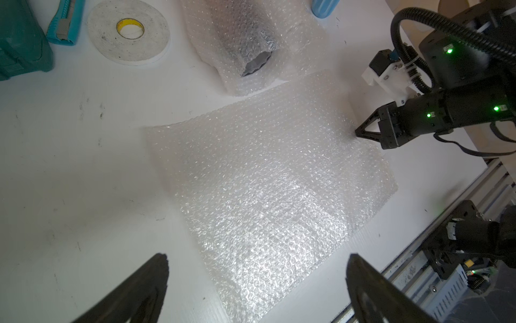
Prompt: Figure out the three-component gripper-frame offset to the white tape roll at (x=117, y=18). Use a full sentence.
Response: In the tool frame, the white tape roll at (x=117, y=18) is offset from the fingertips by 23.8 centimetres left, 15.1 centimetres up and 31.3 centimetres forward.

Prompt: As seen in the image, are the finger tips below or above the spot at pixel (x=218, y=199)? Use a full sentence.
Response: The finger tips appear below the spot at pixel (x=218, y=199) in the image.

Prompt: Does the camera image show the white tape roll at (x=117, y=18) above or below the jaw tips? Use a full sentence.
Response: The white tape roll at (x=117, y=18) appears above the jaw tips in the camera image.

